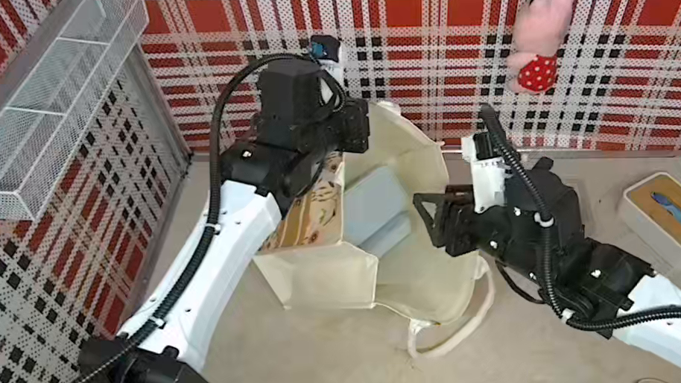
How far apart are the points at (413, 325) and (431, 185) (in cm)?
20.7
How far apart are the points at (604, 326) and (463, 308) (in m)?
0.344
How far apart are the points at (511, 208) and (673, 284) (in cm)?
16.9
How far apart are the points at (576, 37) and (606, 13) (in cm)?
6.8
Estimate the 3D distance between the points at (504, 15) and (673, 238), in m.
0.522
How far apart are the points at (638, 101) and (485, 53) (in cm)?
36.7
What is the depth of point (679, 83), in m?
1.141
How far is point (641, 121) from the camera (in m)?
1.227
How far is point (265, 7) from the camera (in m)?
1.001
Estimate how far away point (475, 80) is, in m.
1.149
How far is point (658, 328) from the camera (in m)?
0.491
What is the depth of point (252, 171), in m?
0.554
